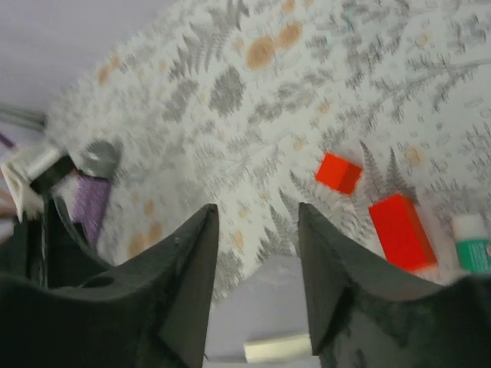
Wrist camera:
Is the gripper going to be short of the green-and-white bottle near (475, 244) even after moving 1.1 cm in the direction it points? (Y/N) Y
How far does the TCP still need to travel forward to reach the level of the small red cube near (337, 172)? approx. 10 cm
Is the green-and-white bottle near (475, 244) right of the gripper or left of it? right
In which direction and by how much should the end effector translate sideways to align with the small red cube near (337, 172)? 6 cm right
